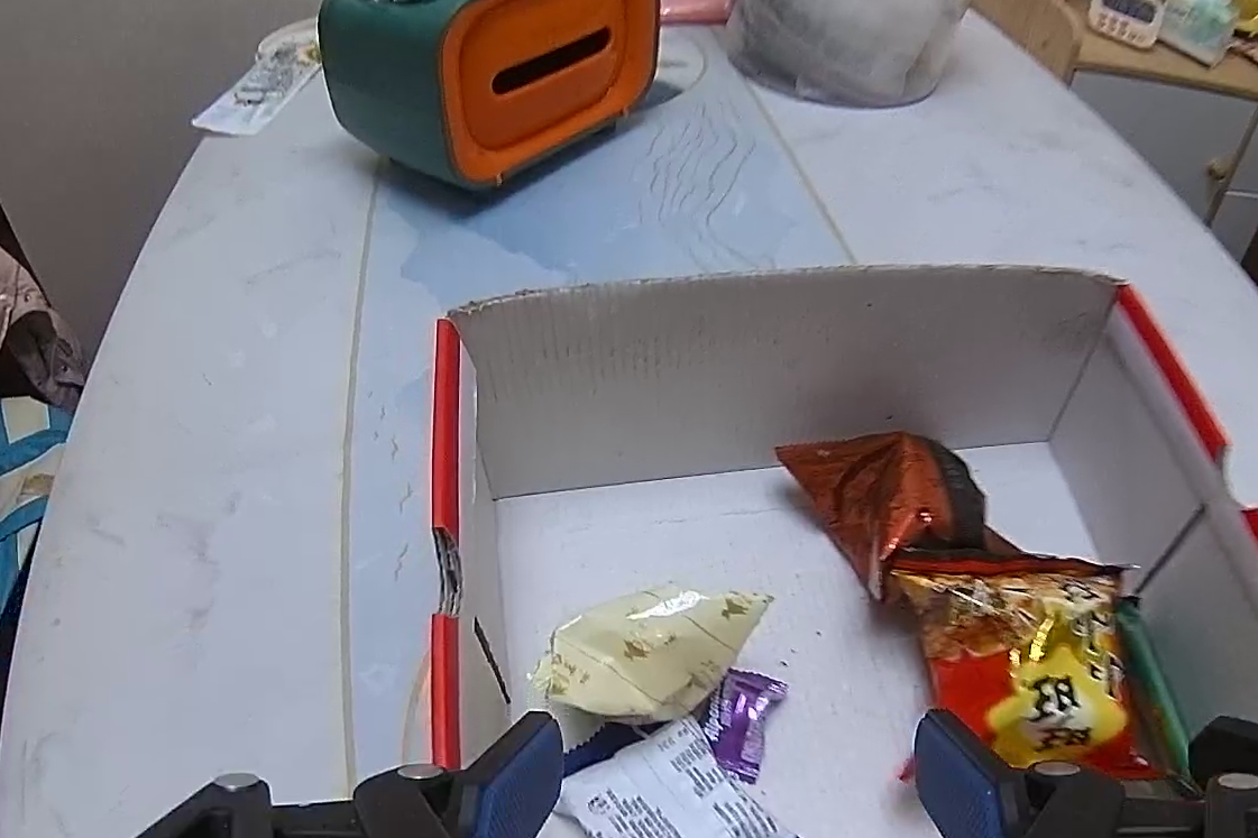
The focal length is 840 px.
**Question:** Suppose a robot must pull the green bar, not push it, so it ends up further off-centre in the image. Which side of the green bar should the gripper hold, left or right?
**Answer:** right

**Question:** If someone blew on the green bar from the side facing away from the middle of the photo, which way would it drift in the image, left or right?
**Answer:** left

